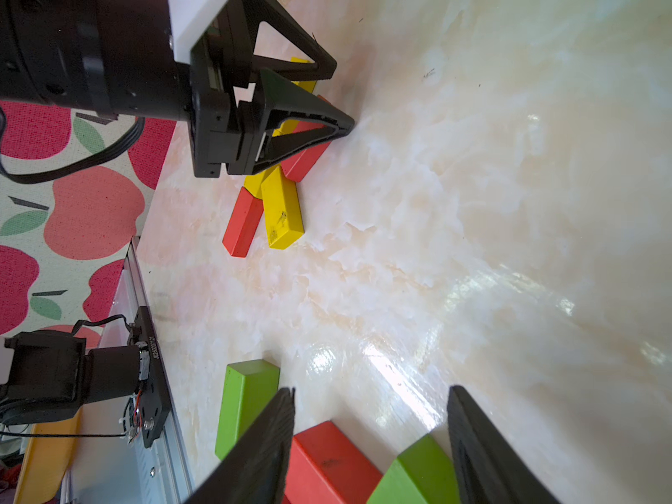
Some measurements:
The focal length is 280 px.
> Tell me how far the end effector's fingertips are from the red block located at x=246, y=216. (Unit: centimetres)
The red block located at x=246, y=216 lies roughly 21.9 cm from the fingertips.
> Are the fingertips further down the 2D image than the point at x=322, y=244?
Yes.
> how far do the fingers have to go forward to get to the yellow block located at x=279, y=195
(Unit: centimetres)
The along-axis distance from the fingertips to the yellow block located at x=279, y=195 works out to 16.1 cm.
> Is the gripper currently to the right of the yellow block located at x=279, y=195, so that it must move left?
Yes
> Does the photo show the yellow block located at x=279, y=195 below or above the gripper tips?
The yellow block located at x=279, y=195 appears above the gripper tips in the photo.
